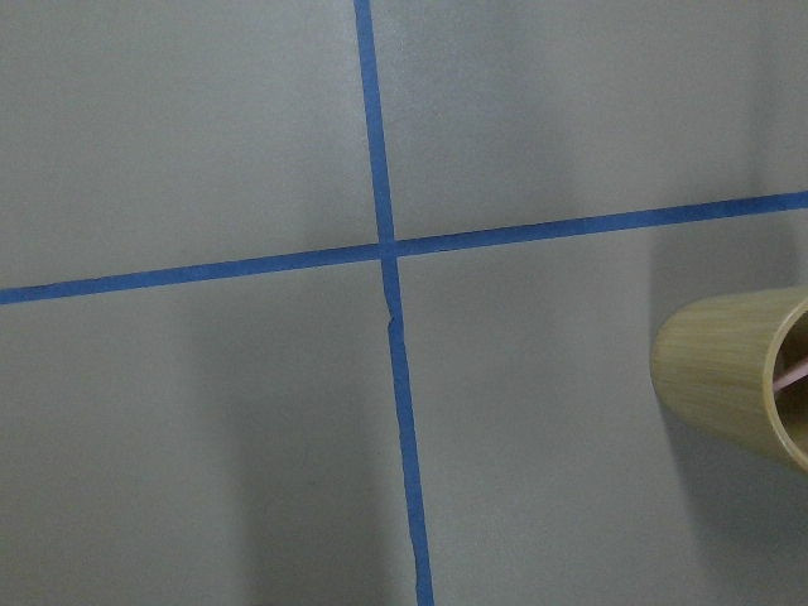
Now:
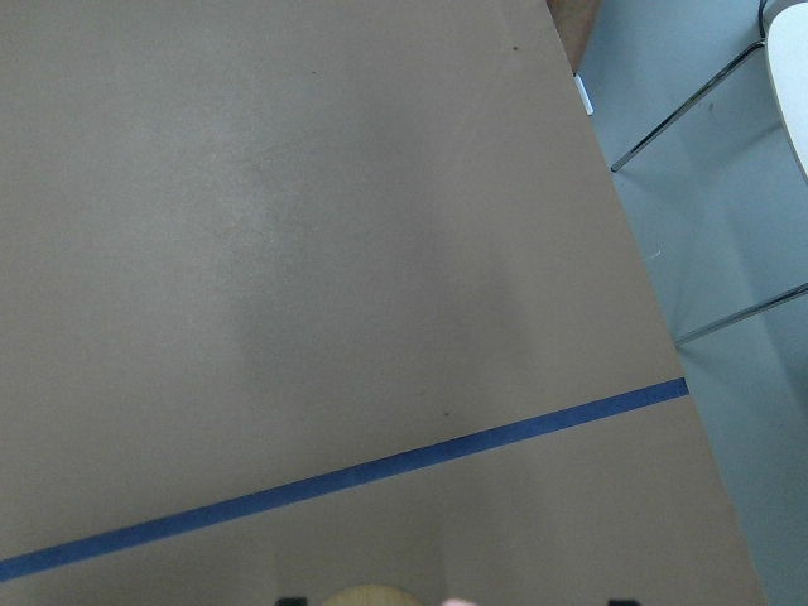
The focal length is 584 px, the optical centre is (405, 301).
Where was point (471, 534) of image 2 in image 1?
out of view
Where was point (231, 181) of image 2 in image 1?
out of view
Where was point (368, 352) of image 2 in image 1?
[746, 103]
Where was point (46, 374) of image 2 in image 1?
[465, 92]
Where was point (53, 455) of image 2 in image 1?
[471, 160]
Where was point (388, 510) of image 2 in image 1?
[749, 241]
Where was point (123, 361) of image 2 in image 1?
[529, 88]
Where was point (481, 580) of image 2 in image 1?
out of view
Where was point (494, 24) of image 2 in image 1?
out of view
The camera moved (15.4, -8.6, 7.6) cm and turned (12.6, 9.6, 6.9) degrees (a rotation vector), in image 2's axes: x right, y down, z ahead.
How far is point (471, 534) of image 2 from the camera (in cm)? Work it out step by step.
Same point in image 1: out of view, so can't triangulate
Depth by eye ≈ 30.7 cm
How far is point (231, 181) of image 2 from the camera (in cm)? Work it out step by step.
Same point in image 1: out of view, so can't triangulate
Depth by eye ≈ 34.3 cm
